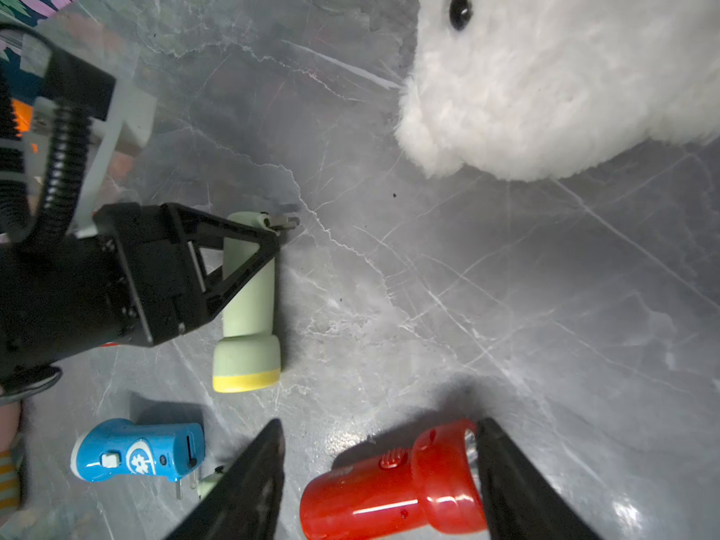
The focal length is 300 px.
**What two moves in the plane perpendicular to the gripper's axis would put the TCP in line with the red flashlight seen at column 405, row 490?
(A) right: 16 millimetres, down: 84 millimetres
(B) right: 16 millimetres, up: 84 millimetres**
(A) right: 16 millimetres, down: 84 millimetres

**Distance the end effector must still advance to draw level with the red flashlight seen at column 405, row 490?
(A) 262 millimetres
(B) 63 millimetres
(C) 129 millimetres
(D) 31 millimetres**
(D) 31 millimetres

